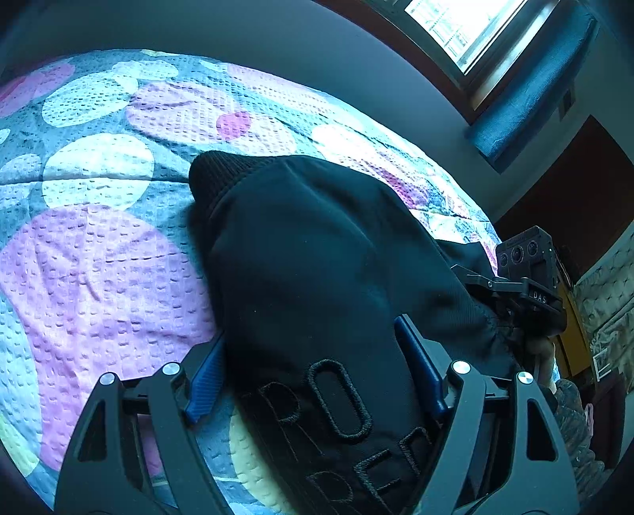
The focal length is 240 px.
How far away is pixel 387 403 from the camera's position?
0.222 ft

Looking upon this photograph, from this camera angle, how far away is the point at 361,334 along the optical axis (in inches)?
3.14

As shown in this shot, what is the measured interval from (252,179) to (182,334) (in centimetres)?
8.0

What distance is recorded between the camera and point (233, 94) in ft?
0.74

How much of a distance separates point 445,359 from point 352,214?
0.08 metres

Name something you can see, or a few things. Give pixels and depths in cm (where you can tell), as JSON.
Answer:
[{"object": "bed", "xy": [99, 246]}, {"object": "black garment", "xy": [317, 253], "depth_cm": 8.9}]

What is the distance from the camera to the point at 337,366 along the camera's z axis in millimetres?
72

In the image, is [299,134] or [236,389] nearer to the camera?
[236,389]

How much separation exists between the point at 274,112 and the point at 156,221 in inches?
7.65

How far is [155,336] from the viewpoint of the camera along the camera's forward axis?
3.59 inches

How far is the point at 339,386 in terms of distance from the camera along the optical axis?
0.229ft

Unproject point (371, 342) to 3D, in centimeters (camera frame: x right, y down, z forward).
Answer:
(2.0, 3.0, 8.0)

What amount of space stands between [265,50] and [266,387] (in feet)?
2.02

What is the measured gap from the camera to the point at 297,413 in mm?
70

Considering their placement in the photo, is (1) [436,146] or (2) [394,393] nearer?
(2) [394,393]

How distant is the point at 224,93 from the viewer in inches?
8.64

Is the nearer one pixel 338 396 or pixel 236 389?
pixel 338 396

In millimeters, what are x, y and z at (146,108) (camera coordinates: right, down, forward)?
(-151, -132, 149)
